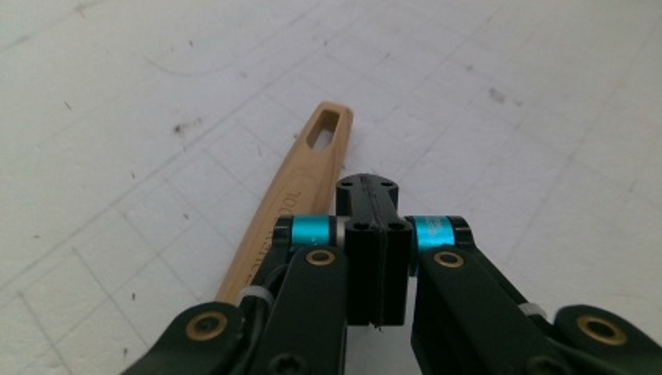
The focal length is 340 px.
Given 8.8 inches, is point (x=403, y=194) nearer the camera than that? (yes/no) Yes.
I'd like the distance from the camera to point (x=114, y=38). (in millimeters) Roughly 183 millimeters.
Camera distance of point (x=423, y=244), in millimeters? Roughly 76 millimeters.
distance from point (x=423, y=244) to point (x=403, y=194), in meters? Roughly 0.059 meters.
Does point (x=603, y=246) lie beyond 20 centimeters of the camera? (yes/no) No.
